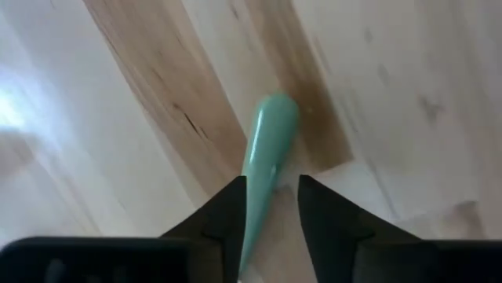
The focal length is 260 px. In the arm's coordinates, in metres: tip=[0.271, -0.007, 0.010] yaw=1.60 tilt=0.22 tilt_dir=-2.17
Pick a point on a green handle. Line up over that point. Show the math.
Green handle: at (266, 158)
Where the gripper would land: (278, 180)
Error right in the picture ≈ -0.005 m
Error up in the picture ≈ 0.011 m
Picture right, in the arm's axes = (cos(yaw), sin(yaw)) = (cos(1.60), sin(1.60)) = (-0.029, 1.000)
Picture up, in the arm's axes = (-sin(yaw), cos(yaw)) = (-1.000, -0.029)
Move = error right × picture right + error up × picture up = -0.005 × (-0.029, 1.000) + 0.011 × (-1.000, -0.029) = (-0.011, -0.005) m
Goal = tip + move = (0.271, -0.007) + (-0.011, -0.005) = (0.260, -0.012) m
Distance to move = √((-0.011)² + (-0.005)²) = 0.012 m
Already lined up (within 0.02 m)? 0.012 < 0.02, so yes
